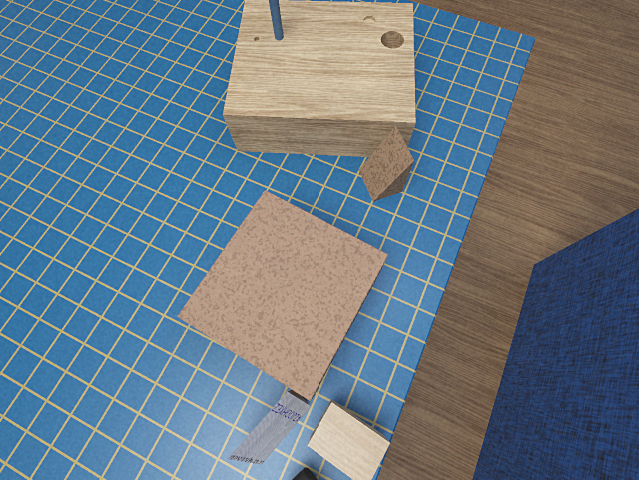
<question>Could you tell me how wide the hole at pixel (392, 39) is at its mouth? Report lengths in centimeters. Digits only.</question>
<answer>2.8</answer>
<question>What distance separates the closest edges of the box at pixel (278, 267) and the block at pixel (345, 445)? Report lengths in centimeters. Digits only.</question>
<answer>1.7</answer>
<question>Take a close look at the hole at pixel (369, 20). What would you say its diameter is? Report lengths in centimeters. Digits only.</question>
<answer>1.5</answer>
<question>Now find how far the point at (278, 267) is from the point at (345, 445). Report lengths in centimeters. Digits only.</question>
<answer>16.8</answer>
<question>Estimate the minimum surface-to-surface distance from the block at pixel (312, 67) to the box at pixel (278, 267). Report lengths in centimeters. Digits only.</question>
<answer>9.3</answer>
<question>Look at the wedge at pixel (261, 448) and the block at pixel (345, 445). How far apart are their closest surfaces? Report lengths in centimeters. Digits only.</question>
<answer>1.4</answer>
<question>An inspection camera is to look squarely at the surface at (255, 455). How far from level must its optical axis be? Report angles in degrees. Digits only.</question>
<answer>21</answer>
